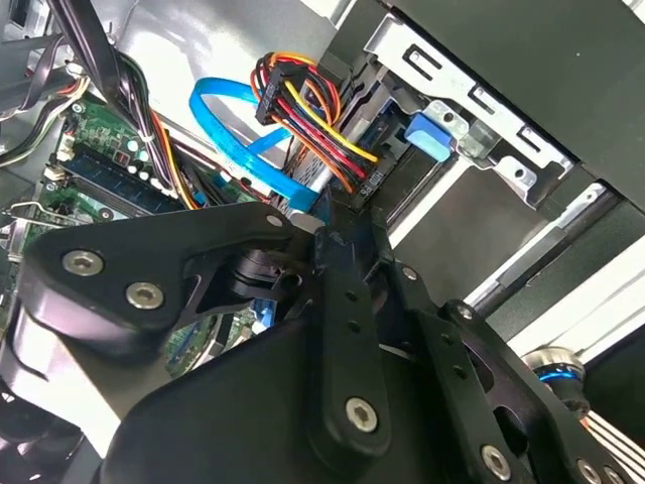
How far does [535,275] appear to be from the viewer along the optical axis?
154mm

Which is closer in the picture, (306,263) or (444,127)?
(306,263)

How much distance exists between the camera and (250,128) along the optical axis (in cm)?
30.0

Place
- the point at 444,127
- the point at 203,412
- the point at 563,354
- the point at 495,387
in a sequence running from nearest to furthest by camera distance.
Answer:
the point at 203,412 → the point at 495,387 → the point at 444,127 → the point at 563,354

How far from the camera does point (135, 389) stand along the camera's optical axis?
0.068m

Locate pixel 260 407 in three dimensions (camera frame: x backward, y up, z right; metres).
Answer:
(-0.067, -0.028, -0.010)

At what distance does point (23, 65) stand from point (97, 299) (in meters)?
0.206

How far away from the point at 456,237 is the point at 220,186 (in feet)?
0.495

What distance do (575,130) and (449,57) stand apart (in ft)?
0.154

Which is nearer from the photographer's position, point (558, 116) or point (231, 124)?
point (558, 116)

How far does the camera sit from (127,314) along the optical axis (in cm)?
6.8

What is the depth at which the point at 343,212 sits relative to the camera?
142 mm

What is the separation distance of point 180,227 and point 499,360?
0.290ft

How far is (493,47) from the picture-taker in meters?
0.112

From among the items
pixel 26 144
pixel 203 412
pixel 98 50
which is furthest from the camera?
pixel 26 144

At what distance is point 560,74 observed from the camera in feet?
0.380

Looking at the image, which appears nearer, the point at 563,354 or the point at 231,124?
the point at 231,124

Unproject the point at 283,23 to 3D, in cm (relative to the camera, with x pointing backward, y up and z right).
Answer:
(-26.4, 14.3, -2.5)

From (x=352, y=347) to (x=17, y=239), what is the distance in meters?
0.335

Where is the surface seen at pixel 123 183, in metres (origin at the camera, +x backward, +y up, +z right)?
(-0.289, 0.041, -0.144)

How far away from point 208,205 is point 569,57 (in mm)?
222

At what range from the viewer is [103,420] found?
2.56 inches

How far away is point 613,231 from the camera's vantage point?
5.61 inches
